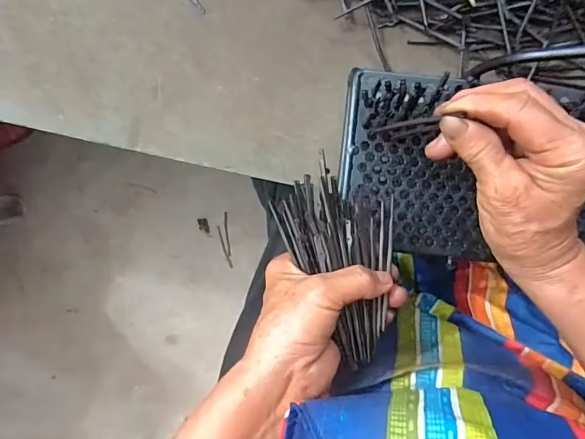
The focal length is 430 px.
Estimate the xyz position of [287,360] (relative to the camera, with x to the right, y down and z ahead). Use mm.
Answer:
(-3, 87, 267)

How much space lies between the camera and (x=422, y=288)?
49.8 cm

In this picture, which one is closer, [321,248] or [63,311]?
[321,248]

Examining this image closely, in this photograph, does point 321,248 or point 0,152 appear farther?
point 0,152

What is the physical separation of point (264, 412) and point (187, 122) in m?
0.284

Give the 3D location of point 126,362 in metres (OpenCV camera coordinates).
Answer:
(-0.404, 0.349, 1.053)

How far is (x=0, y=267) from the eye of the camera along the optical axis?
0.966 meters

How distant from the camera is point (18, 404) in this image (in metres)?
1.043

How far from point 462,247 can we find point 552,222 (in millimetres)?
107

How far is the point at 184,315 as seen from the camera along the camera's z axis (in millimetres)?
1020

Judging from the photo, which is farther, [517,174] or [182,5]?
[182,5]

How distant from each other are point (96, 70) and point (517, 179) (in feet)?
1.280

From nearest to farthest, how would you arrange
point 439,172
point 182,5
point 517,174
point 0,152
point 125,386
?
point 517,174 → point 439,172 → point 182,5 → point 0,152 → point 125,386

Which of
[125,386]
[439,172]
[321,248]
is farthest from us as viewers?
[125,386]

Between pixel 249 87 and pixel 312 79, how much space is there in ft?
0.208

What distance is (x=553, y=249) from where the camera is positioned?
251 mm

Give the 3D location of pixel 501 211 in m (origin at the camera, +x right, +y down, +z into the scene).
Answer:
(0.120, -0.005, 0.248)

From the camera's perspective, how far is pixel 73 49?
1.381 ft

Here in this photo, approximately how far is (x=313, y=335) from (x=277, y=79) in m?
0.262

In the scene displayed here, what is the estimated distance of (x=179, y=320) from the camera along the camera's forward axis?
102.5 centimetres

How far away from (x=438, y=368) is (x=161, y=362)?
0.868 meters

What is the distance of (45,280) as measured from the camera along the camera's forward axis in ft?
3.254

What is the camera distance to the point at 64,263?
0.990 m
